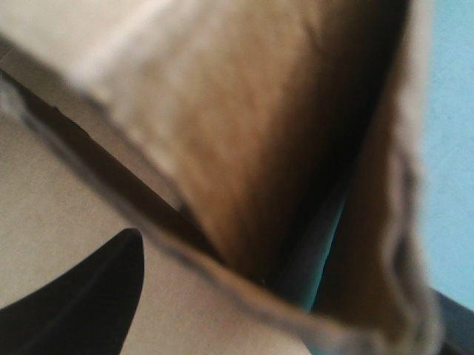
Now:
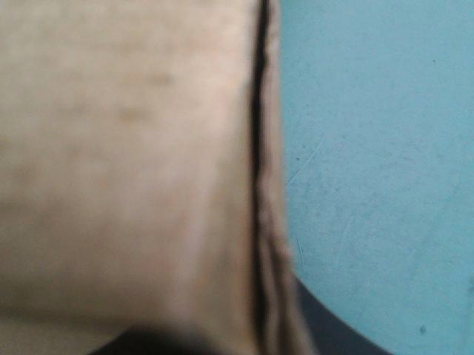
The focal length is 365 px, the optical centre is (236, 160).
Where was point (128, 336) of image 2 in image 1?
on the gripper
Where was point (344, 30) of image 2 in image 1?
out of view
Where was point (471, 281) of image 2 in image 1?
out of view
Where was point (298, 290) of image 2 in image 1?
on the gripper
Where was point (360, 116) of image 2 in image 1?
out of view
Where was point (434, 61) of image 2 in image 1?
out of view
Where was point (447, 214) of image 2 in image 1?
out of view
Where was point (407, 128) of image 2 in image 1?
out of view
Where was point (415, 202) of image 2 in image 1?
out of view
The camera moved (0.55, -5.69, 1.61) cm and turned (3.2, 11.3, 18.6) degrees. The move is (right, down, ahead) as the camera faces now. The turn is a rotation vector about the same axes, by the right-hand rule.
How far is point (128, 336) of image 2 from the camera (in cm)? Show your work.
In image 1: it moves with the camera, so can't triangulate
Estimated depth ≈ 6.4 cm
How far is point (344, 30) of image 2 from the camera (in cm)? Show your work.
In image 1: out of view, so can't triangulate
Estimated depth ≈ 25.5 cm
